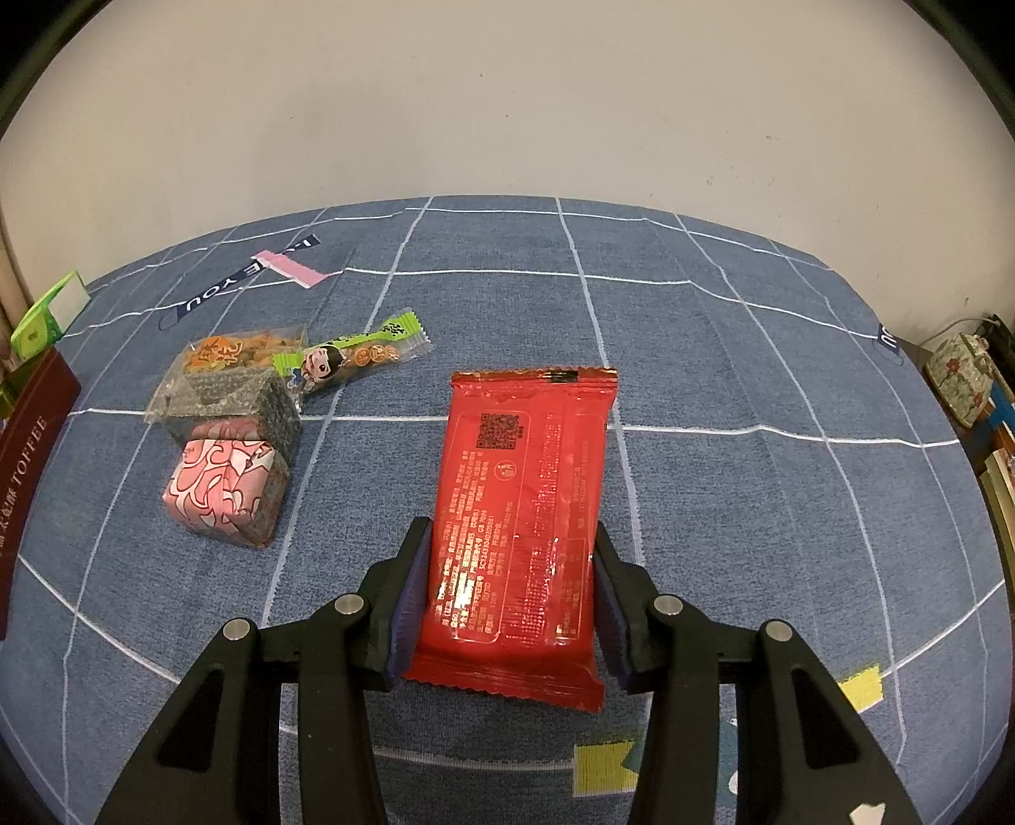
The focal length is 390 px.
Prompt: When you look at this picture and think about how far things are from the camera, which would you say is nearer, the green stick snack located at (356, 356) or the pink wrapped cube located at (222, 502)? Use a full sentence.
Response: Depth-wise, of the green stick snack located at (356, 356) and the pink wrapped cube located at (222, 502), the nearer is the pink wrapped cube.

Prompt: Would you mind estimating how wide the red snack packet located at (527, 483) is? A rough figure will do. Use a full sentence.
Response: The span of the red snack packet located at (527, 483) from edge to edge is 5cm.

